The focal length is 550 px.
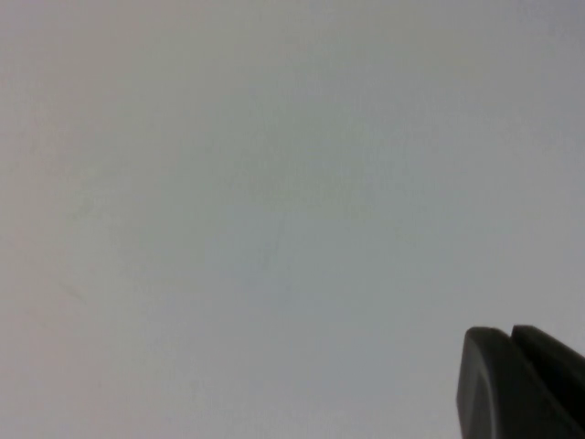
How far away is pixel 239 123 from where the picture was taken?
15.31 inches

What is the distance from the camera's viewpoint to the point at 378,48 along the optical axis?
380 mm

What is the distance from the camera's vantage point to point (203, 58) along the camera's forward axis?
0.390 m

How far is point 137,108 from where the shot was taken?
0.395m

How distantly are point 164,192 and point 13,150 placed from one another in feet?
0.373

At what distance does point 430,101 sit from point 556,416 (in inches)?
12.75

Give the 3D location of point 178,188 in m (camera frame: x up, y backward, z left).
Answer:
(0.025, -0.395, 0.082)

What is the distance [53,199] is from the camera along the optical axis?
402mm

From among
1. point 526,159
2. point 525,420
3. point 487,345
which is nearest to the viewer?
point 525,420

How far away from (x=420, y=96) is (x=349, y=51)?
0.057 metres

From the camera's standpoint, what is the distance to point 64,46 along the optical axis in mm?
397

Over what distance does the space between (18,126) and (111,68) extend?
8.0 cm

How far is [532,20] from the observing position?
1.219 feet

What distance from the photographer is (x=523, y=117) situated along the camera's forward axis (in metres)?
0.374

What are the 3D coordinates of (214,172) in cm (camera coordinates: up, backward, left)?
(3.7, -39.2, 5.7)

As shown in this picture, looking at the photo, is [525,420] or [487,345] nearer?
[525,420]

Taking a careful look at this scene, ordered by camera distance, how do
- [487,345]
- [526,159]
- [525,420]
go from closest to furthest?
1. [525,420]
2. [487,345]
3. [526,159]

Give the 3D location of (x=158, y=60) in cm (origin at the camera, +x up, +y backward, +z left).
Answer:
(11.5, -39.2, 9.6)

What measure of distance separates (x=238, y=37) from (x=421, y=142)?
0.146 meters

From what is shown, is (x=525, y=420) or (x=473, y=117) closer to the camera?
(x=525, y=420)

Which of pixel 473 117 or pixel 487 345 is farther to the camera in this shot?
pixel 473 117

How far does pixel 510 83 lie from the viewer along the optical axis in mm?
374

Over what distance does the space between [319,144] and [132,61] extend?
14.5cm
